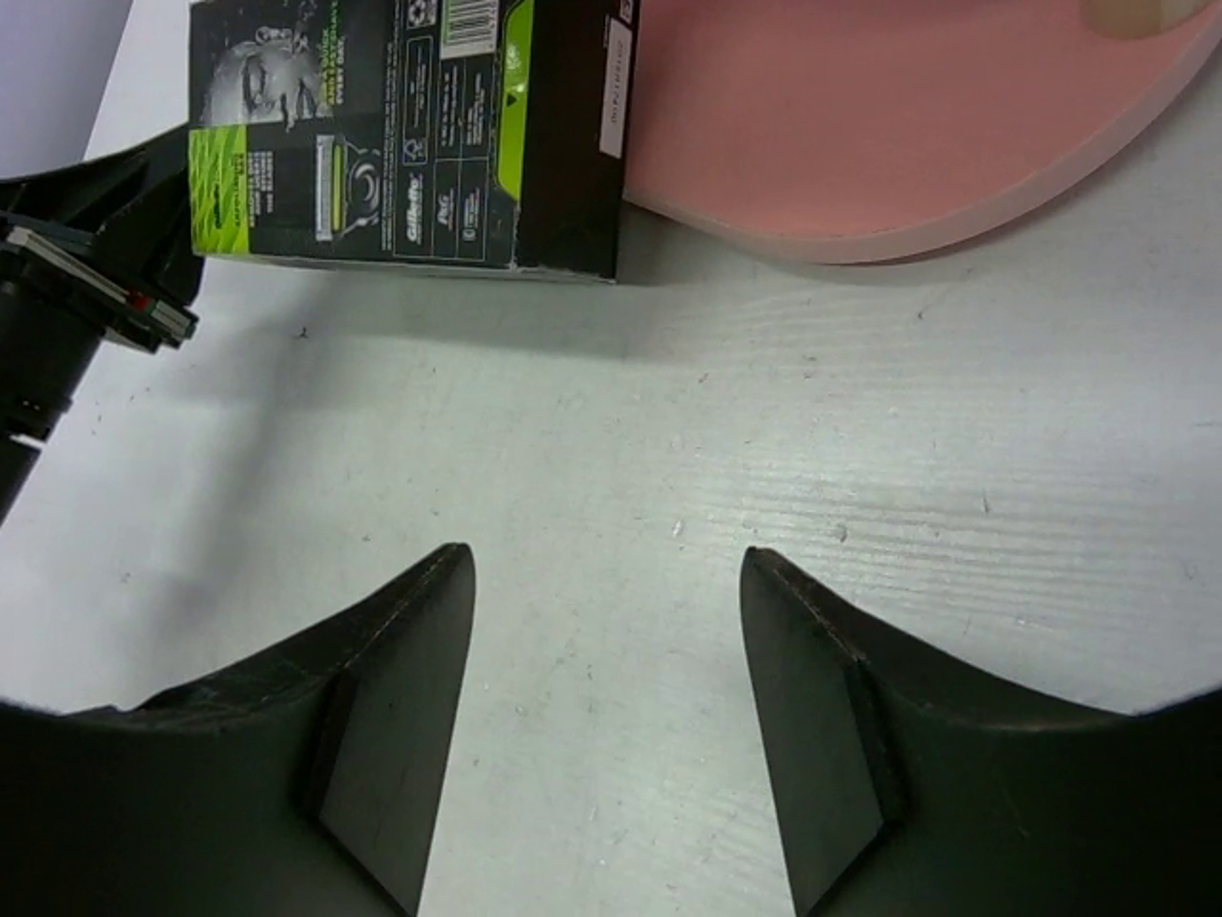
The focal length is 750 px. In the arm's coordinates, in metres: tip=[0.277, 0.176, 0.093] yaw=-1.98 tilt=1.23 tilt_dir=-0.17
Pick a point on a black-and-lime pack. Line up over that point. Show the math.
Black-and-lime pack: at (443, 134)
Where the gripper would land: (772, 592)
Gap right in the picture ≈ -0.060 m
Gap up in the picture ≈ 0.132 m
Picture right, in the arm's axes = (cos(yaw), sin(yaw)) = (cos(-1.98), sin(-1.98)) = (-0.398, -0.917)
Picture up, in the arm's axes = (-sin(yaw), cos(yaw)) = (0.917, -0.398)
Move = gap right × picture right + gap up × picture up = -0.060 × (-0.398, -0.917) + 0.132 × (0.917, -0.398) = (0.145, 0.002) m
Target = tip + move = (0.277, 0.176) + (0.145, 0.002) = (0.422, 0.178) m
Length of the move = √(0.145² + 0.002²) = 0.145 m
Already lined up (within 0.02 m)? 0.145 ≥ 0.02, so no
